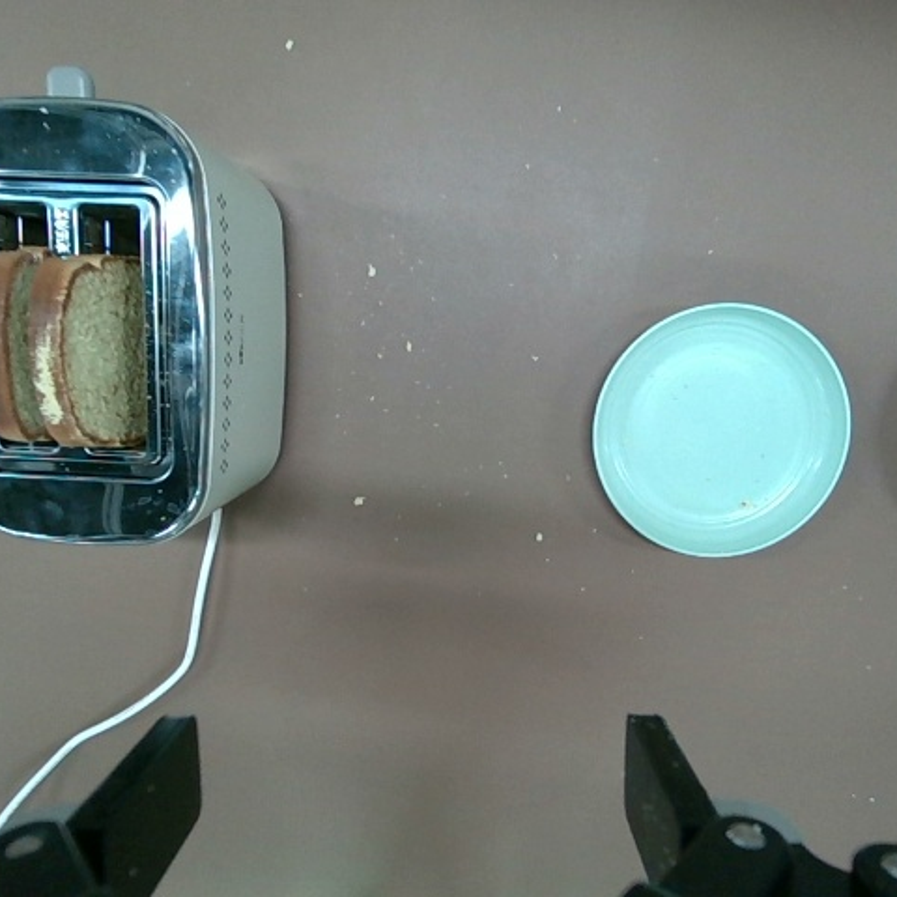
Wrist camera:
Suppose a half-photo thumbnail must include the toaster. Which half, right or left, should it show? left
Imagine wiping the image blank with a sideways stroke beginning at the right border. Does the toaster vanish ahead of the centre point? no
